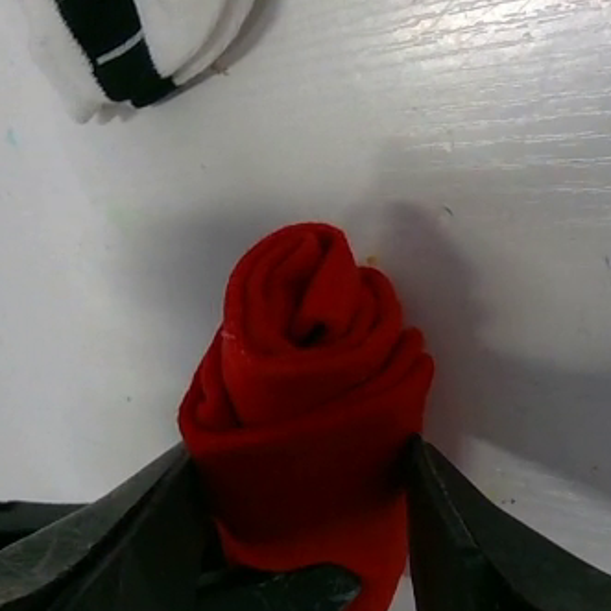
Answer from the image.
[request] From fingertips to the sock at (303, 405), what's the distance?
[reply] about 20 mm
